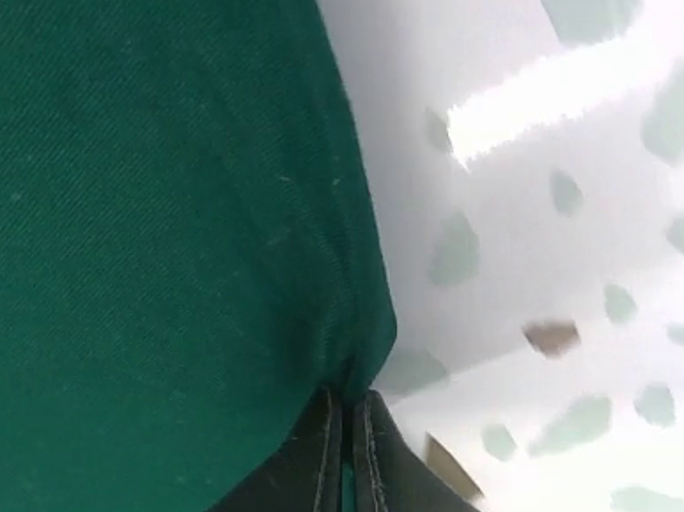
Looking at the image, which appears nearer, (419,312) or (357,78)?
(357,78)

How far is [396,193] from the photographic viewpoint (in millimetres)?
126

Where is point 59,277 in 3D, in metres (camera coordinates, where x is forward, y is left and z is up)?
(0.133, 0.054, -0.004)

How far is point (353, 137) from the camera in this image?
0.119 m

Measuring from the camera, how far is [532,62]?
11.4cm

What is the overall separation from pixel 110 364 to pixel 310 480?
69mm

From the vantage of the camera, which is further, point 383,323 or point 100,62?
point 383,323

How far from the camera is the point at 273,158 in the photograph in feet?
0.400

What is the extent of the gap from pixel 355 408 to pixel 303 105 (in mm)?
55

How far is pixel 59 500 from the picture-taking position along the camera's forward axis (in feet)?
0.541

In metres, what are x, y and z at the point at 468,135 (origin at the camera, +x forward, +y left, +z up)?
(0.121, -0.022, 0.020)

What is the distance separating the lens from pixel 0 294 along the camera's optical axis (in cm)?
13.5

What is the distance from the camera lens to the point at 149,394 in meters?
0.148

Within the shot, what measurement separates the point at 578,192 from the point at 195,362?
0.269 feet

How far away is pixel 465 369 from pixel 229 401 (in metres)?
0.051

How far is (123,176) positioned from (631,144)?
8.8 centimetres

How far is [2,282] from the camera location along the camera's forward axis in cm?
13.4

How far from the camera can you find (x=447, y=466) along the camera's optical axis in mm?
162

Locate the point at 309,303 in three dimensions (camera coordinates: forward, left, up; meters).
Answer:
(0.136, 0.006, -0.009)

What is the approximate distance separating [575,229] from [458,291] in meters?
0.025
